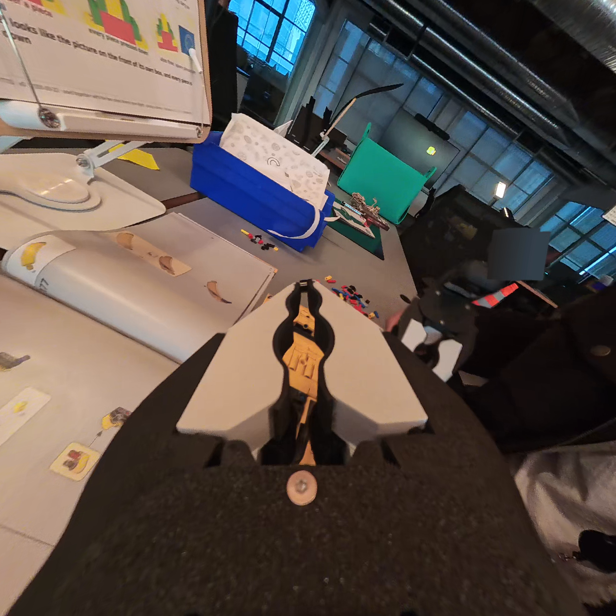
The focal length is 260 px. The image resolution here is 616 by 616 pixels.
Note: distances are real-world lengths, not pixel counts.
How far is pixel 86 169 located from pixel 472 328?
0.582 m

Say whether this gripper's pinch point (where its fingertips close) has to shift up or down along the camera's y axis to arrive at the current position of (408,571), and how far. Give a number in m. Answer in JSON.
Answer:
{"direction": "down", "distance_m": 0.055}

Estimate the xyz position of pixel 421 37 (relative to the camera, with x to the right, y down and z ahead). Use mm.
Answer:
(1995, -4779, 4558)

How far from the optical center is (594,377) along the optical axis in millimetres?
293

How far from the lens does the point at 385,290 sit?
65.5 cm

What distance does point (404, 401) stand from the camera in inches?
2.78

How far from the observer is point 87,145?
1.685 ft

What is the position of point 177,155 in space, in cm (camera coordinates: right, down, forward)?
(-31.1, -36.4, 61.5)

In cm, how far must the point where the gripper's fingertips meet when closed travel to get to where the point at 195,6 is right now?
41.7

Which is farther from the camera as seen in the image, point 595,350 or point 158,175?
point 158,175

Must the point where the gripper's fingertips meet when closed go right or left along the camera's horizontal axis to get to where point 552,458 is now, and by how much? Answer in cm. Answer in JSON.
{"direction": "right", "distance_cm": 30.7}

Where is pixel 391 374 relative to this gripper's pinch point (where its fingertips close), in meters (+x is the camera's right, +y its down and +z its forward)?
(0.026, 0.035, -0.074)

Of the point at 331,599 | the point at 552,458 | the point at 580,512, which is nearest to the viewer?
the point at 331,599

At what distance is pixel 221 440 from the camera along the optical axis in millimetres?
62

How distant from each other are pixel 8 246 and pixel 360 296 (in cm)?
49.7

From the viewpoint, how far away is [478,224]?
1.206 metres

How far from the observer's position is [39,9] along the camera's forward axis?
0.601ft

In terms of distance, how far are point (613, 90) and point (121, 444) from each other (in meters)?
6.154

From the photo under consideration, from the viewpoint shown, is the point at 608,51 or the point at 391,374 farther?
the point at 608,51

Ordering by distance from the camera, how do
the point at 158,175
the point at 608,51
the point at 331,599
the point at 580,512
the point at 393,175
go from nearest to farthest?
the point at 331,599 < the point at 580,512 < the point at 158,175 < the point at 393,175 < the point at 608,51

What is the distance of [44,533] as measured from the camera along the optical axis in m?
0.138

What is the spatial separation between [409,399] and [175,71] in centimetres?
43.0

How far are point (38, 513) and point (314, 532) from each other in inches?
7.57

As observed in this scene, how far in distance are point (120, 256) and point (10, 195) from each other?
0.500 feet

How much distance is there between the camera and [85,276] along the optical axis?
22.8cm

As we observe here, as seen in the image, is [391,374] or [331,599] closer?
[331,599]

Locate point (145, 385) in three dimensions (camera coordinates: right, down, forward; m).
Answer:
(-0.128, 0.061, 0.203)
